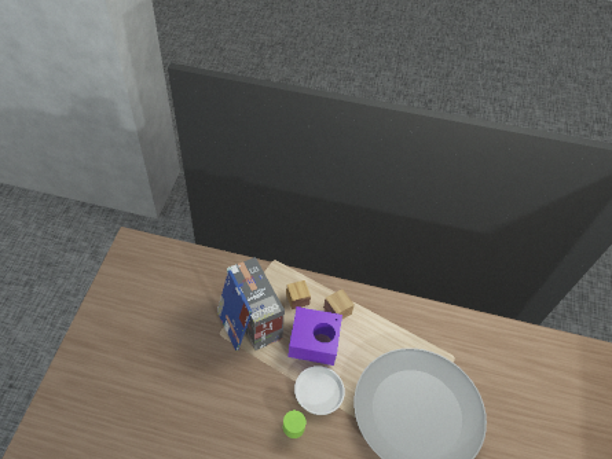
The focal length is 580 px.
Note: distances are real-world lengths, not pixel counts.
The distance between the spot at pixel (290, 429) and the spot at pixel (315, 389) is 9.7 cm.
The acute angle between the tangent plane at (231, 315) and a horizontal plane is 77°.
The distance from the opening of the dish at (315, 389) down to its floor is 1.1 cm.
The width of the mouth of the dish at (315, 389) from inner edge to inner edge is 8.3 cm.
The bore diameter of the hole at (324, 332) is 4.0 cm.
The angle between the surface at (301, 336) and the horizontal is 0°.
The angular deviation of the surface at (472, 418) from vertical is 63°.
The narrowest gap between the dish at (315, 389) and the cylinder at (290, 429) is 1.5 cm.
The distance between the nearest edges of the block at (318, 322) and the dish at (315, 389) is 1.2 cm.
